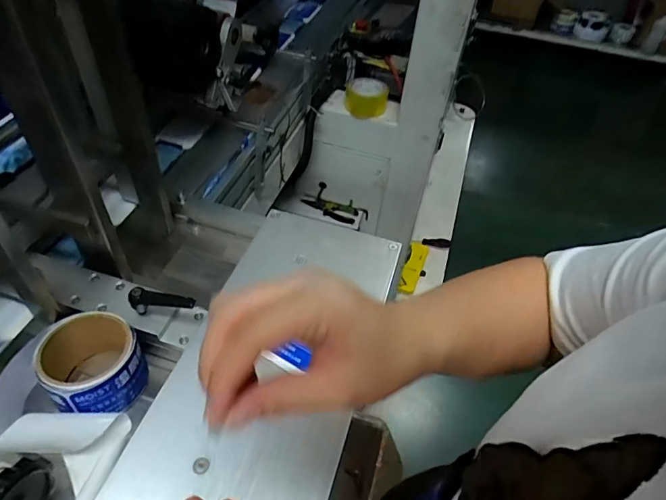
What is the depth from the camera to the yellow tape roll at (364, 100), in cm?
109.7
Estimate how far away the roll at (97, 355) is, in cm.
46.9
